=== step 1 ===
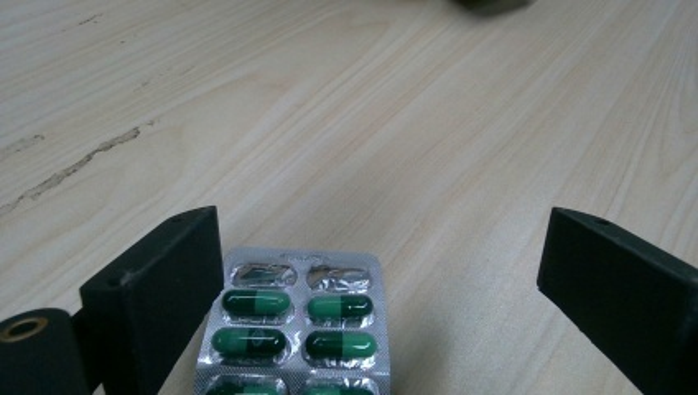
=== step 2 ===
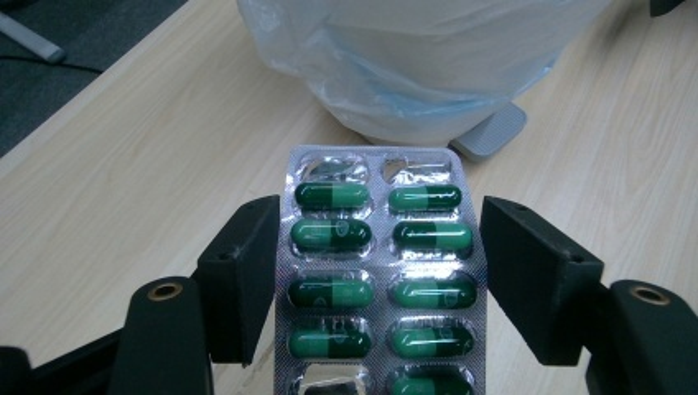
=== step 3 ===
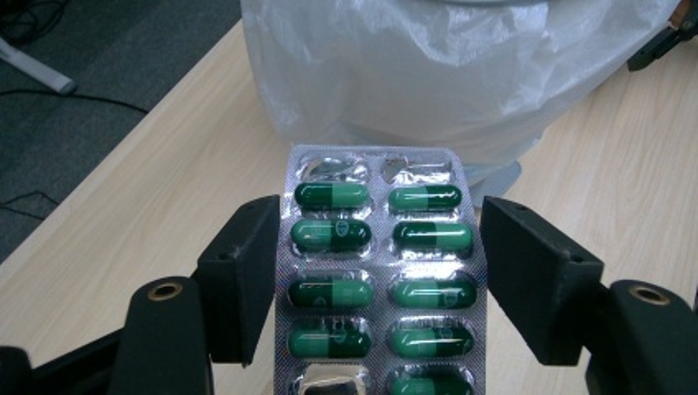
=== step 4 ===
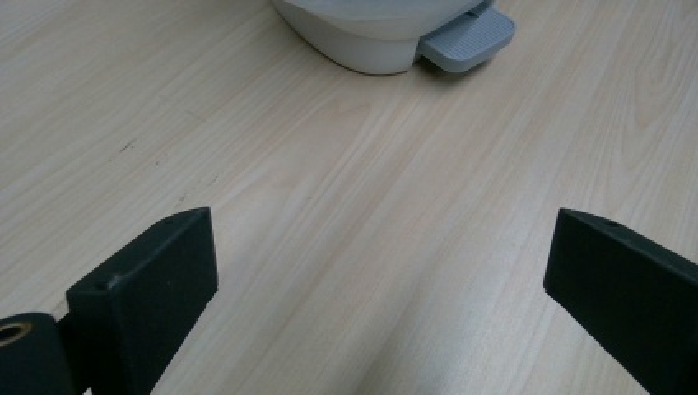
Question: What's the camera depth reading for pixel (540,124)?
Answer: 245 mm

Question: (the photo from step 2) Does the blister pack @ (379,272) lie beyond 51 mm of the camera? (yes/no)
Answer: yes

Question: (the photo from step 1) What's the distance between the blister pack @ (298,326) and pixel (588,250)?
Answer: 81 mm

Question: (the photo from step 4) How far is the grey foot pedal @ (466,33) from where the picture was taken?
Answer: 244 mm

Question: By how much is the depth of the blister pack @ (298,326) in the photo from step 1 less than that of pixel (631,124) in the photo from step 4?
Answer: 135 mm

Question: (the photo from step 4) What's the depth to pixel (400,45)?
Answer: 236 mm

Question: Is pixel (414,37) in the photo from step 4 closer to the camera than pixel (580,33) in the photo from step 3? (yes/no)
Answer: no

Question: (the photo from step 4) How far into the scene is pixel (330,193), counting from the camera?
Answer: 214 mm

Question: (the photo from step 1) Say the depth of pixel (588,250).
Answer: 67 mm

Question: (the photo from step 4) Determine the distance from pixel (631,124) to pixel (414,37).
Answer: 165 mm

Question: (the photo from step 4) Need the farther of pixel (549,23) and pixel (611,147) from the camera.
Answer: pixel (549,23)

